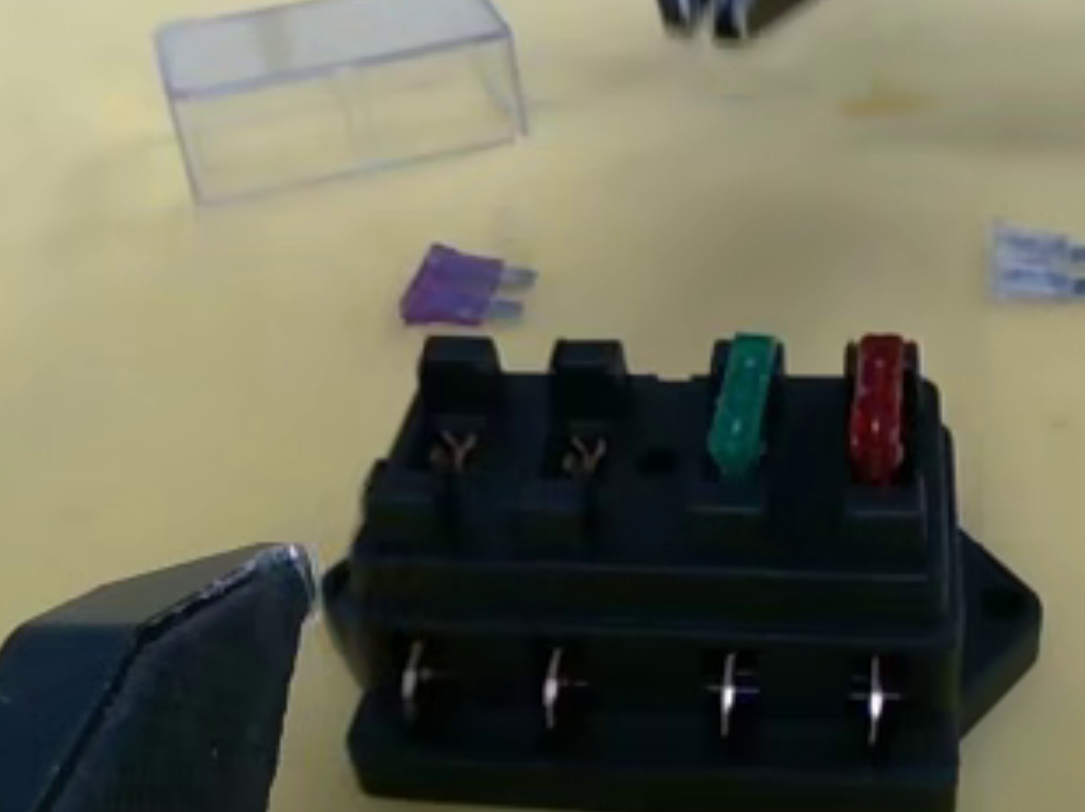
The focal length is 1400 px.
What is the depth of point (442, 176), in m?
0.283
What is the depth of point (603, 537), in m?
0.156
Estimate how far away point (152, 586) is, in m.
0.089
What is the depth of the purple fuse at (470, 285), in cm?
24.7
